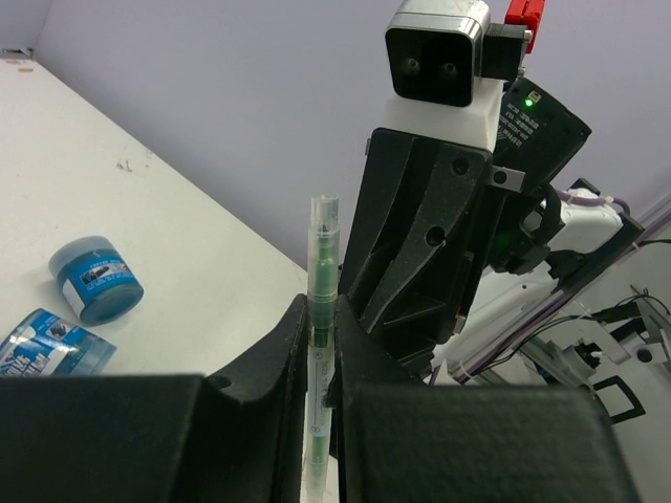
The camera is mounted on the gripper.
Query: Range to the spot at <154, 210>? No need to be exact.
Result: 25in
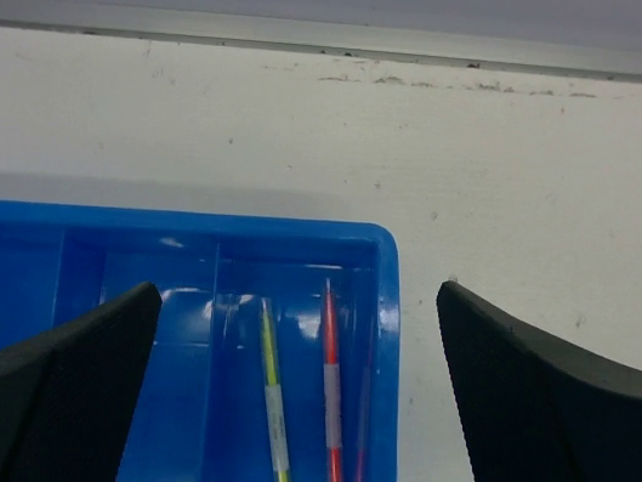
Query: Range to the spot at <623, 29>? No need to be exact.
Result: 14in
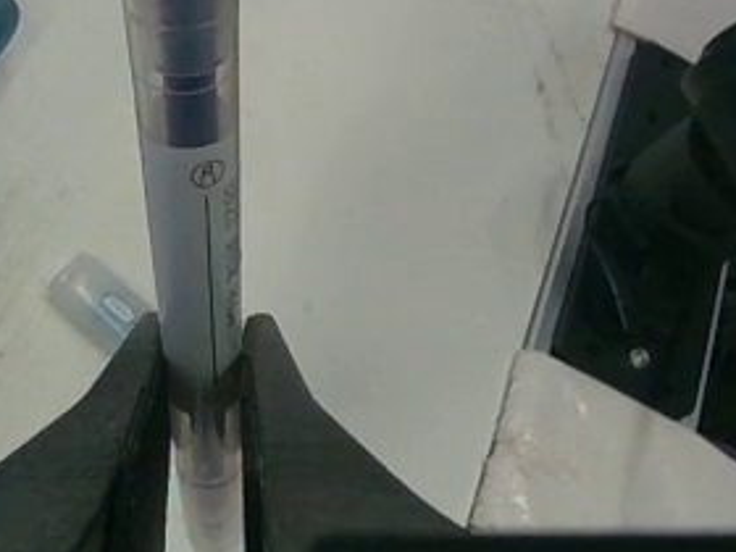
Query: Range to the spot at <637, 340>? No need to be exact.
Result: 19in
